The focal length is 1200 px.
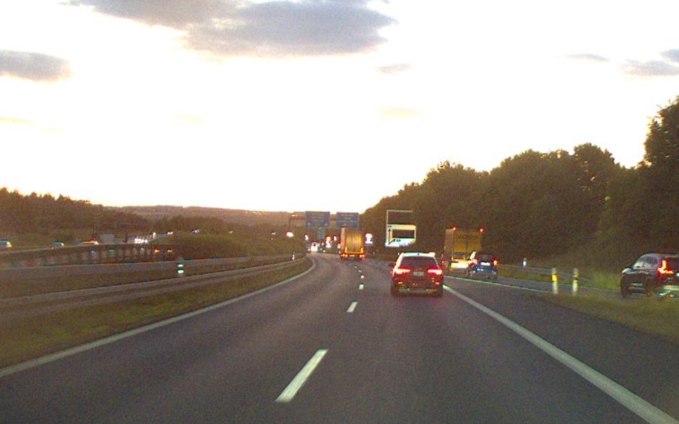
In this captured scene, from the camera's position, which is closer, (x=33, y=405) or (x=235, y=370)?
(x=33, y=405)

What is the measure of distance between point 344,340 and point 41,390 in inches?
318

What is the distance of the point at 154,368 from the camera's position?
15724 millimetres

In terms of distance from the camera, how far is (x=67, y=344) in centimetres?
1915

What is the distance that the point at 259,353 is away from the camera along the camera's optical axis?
59.2ft

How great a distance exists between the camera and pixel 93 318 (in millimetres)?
23240

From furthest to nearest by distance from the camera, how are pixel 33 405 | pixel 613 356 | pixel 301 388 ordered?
pixel 613 356, pixel 301 388, pixel 33 405

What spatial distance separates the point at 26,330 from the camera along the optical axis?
64.4ft

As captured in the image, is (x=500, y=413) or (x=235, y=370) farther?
(x=235, y=370)

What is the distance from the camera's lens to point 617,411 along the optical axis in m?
11.4

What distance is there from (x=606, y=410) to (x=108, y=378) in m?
6.06

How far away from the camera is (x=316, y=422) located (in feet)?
35.3

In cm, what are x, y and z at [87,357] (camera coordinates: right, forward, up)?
(-348, 1693, -193)

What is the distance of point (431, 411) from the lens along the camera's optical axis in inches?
452

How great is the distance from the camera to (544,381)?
1411 centimetres

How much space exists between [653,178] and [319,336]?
5253cm

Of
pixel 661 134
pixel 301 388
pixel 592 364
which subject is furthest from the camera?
pixel 661 134

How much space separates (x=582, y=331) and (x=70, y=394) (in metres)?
12.9

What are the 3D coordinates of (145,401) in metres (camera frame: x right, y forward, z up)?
(-1.94, 12.26, -1.82)

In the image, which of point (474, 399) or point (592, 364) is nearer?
point (474, 399)

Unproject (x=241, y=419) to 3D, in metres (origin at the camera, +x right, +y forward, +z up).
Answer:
(-0.90, 11.06, -1.81)

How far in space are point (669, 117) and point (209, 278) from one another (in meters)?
40.6

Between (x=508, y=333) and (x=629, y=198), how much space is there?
172ft
